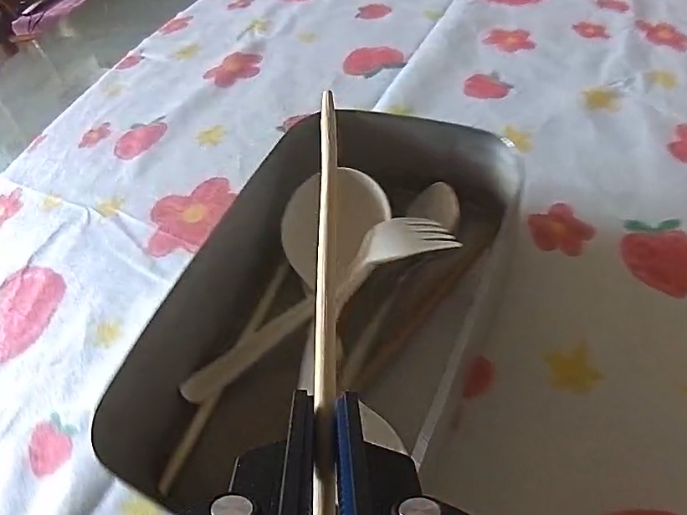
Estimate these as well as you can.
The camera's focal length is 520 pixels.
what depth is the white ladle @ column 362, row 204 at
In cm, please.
24.3
